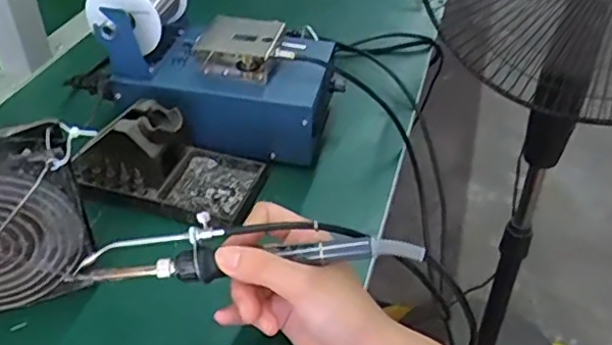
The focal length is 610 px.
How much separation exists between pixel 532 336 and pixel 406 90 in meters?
0.88

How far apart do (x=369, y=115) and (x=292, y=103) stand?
9.2 cm

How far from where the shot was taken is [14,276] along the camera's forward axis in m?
0.40

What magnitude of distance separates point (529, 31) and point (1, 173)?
499 millimetres

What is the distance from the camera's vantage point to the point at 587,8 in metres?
0.57

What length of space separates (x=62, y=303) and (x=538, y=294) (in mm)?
1129

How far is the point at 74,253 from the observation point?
15.86 inches

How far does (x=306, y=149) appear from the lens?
0.52m

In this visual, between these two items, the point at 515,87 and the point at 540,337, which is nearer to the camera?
the point at 515,87

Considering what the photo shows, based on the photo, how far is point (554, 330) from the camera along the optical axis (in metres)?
1.30

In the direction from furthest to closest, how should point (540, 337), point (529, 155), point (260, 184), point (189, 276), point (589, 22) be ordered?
point (540, 337) → point (529, 155) → point (589, 22) → point (260, 184) → point (189, 276)

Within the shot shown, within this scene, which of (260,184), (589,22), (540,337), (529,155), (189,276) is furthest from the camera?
(540,337)

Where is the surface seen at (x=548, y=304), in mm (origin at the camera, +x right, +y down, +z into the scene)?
(526, 287, 1314)

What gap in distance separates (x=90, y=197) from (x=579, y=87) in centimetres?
52.6

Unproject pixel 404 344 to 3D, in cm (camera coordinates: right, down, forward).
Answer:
(5.9, 10.4, 36.5)

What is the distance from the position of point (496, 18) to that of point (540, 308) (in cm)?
87.4

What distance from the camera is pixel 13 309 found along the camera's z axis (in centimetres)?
41.1

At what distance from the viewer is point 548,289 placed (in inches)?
52.11

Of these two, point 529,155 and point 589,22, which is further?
point 529,155

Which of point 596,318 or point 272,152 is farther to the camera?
point 596,318

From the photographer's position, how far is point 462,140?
1641 mm

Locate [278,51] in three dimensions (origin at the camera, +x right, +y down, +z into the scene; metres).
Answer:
(-0.024, -0.106, 0.529)

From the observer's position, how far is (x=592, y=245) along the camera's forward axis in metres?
1.48
